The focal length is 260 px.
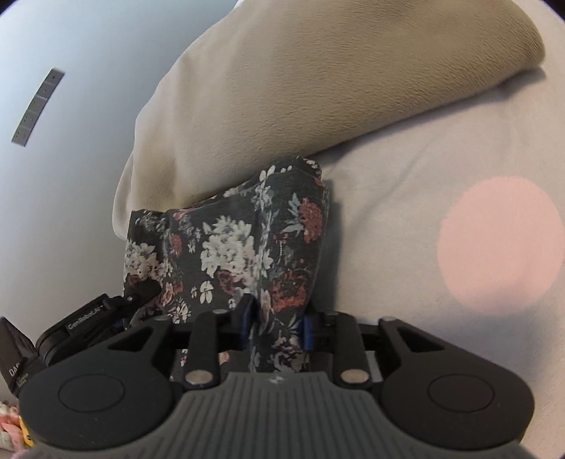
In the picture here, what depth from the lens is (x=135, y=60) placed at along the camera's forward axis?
88.3cm

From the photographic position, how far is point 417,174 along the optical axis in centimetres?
13.3

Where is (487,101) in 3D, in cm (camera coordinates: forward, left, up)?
(10.5, -12.3, 8.1)

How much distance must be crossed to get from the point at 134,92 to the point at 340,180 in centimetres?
122.2

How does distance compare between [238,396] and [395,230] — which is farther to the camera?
[395,230]

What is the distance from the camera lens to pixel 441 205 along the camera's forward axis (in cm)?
12.0

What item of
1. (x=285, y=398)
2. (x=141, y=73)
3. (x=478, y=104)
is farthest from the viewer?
(x=141, y=73)

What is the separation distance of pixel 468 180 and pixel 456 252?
0.040 meters

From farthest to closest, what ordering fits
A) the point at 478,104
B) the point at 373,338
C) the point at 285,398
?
the point at 478,104, the point at 373,338, the point at 285,398

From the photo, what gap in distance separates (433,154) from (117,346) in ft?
0.567

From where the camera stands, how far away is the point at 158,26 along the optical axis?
874 mm

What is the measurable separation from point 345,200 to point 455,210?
7.0 cm

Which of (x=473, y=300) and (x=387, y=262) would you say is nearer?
(x=473, y=300)

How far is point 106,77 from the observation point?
83.1cm

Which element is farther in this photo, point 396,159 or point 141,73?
point 141,73

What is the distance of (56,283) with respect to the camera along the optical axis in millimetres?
901

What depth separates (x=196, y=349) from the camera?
68 millimetres

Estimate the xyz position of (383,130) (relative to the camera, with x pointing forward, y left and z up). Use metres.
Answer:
(0.154, -0.067, 0.070)

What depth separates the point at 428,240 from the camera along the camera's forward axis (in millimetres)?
121

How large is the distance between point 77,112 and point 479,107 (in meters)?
1.321

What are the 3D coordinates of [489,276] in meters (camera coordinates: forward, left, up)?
(0.095, -0.099, -0.019)

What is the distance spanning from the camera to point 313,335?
9.4 centimetres
